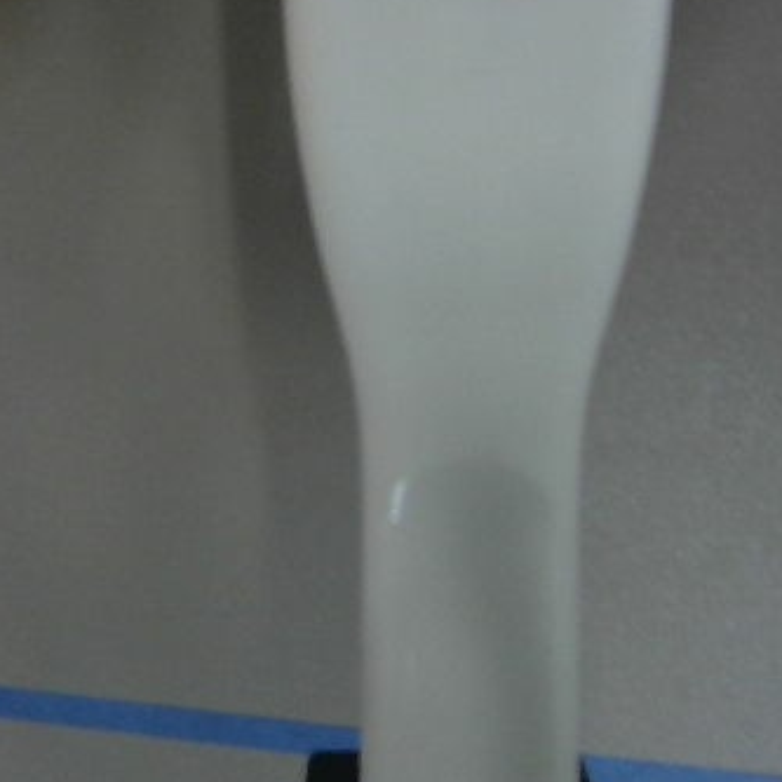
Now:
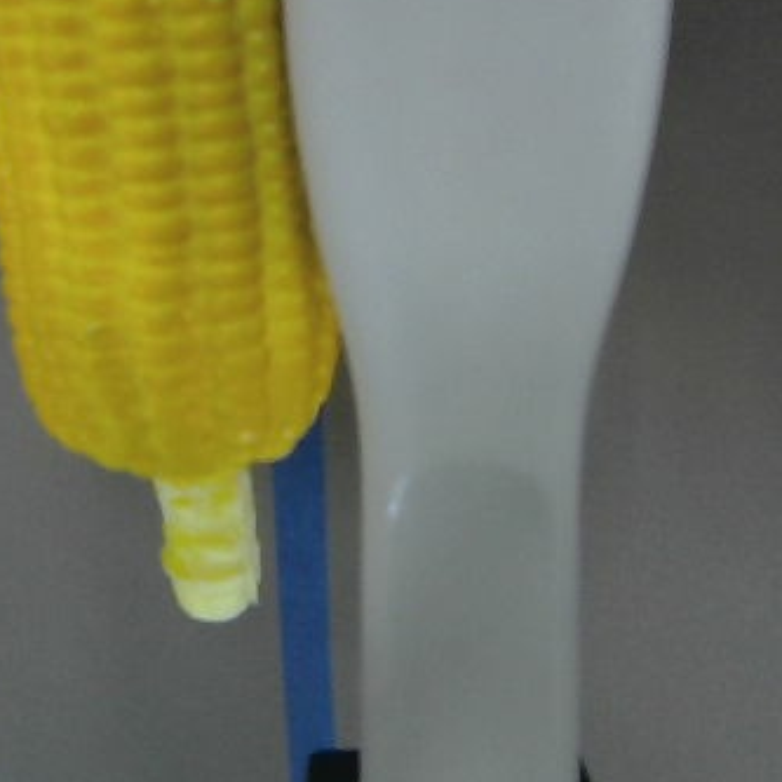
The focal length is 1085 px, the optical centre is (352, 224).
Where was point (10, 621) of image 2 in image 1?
out of view
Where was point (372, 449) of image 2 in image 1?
moved
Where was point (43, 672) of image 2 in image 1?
out of view
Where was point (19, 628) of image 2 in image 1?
out of view
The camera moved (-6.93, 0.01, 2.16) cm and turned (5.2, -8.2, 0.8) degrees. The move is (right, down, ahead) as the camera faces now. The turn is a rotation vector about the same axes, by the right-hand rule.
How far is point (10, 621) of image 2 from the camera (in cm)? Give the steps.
In image 1: out of view, so can't triangulate
Depth by eye ≈ 22.7 cm
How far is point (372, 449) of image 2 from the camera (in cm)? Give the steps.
In image 1: it moved, so can't triangulate
Depth by eye ≈ 10.8 cm
